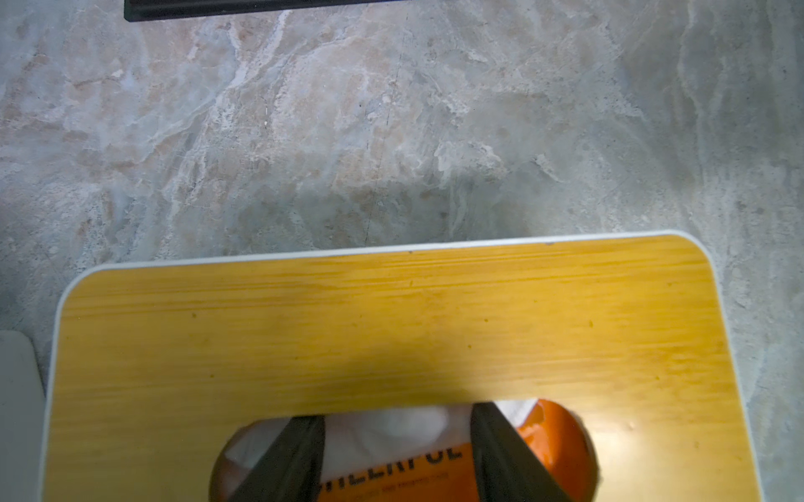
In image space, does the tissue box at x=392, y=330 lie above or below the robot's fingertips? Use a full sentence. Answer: In the image, the tissue box at x=392, y=330 is above the robot's fingertips.
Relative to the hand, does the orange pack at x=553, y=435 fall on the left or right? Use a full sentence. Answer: With respect to the fingers, the orange pack at x=553, y=435 is located on the right.
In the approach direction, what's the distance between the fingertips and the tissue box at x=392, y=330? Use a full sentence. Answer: For the fingertips to be even with the tissue box at x=392, y=330, the arm must advance 0.6 cm.
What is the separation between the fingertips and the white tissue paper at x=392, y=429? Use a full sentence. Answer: The white tissue paper at x=392, y=429 sits 0.7 cm from the gripper's fingertips.
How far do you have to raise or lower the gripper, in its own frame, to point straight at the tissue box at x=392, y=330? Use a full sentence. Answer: The gripper's vertical error to the tissue box at x=392, y=330, expressed in its own frame, is 2.9 cm up.
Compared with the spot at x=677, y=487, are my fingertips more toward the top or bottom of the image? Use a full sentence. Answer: The fingertips are nearer the top of the image than the spot at x=677, y=487.
